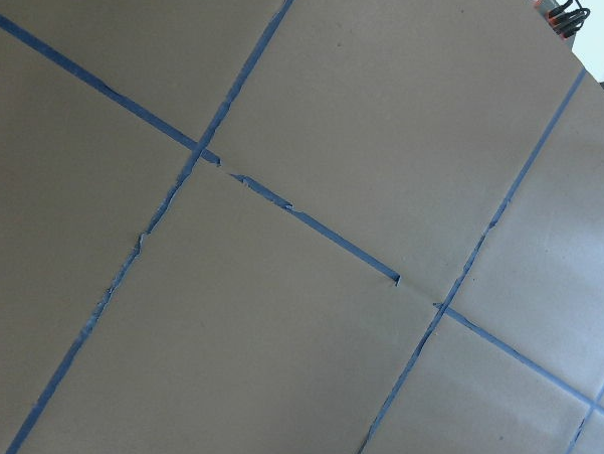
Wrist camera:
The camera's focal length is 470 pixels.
Operator: Could you work out the distance between the surface at (165, 265) and the surface at (572, 44) (inches)?
Robot: 26.9 in
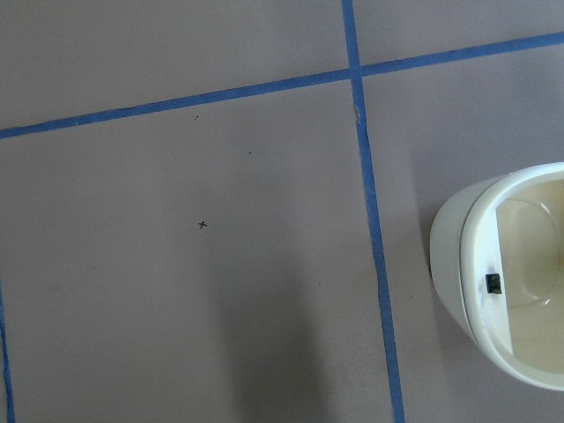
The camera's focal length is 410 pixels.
Operator: Could you work out the distance between the surface at (121, 26) and the surface at (425, 259) (inches)?
Robot: 15.1 in
